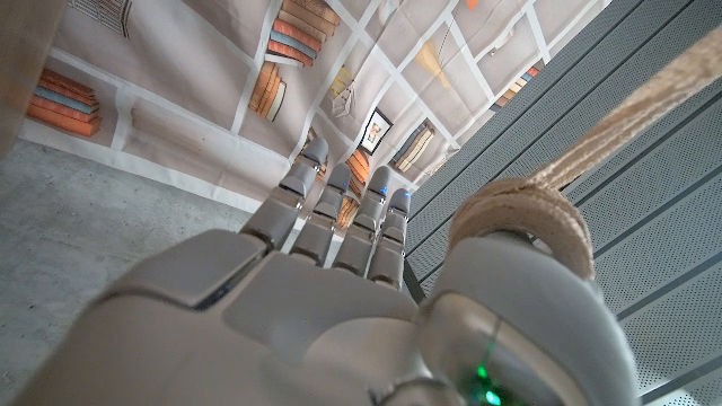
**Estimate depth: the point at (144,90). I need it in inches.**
20.2

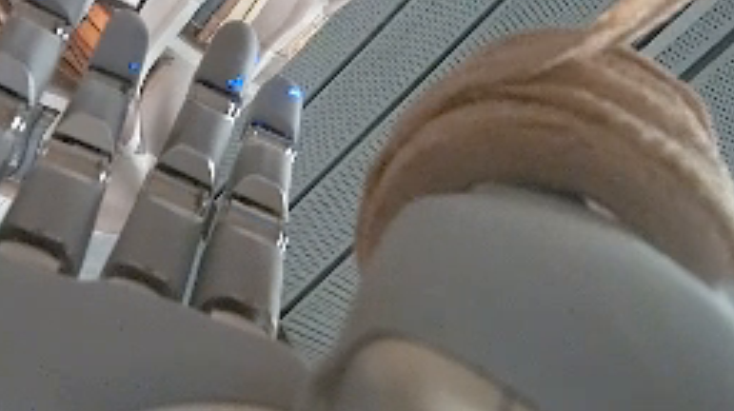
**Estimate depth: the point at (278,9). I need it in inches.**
32.6

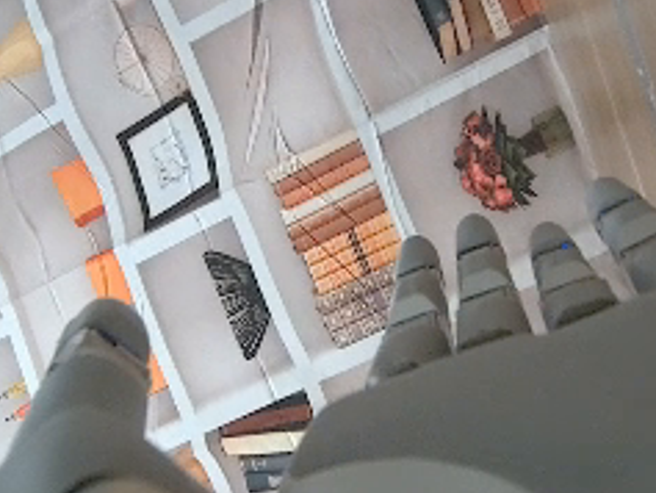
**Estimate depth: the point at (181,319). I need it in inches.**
27.3

